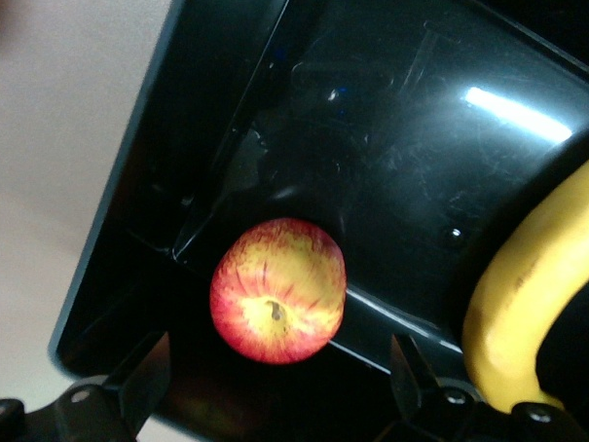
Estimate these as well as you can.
Q: Based on the wrist camera image, which vertical direction must the end effector shift to point directly at the long curved yellow banana seen at [534, 296]?
up
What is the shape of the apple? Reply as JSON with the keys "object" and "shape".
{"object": "apple", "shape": "round"}
Estimate the straight-line distance from the gripper tips to the shallow glossy black plastic tray seen at [156, 199]. (in metres) Number only.
0.093
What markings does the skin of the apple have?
The apple's skin has red streaks and blotches over a yellow base.
If I'm looking through this camera, how far away is the long curved yellow banana seen at [534, 296]? (in metres) Number only.
0.195
Relative to the gripper, is the long curved yellow banana seen at [534, 296] on the left?
no
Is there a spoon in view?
No, there isn't.
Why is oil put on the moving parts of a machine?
Oil reduces friction, so the parts move smoothly and wear out more slowly.
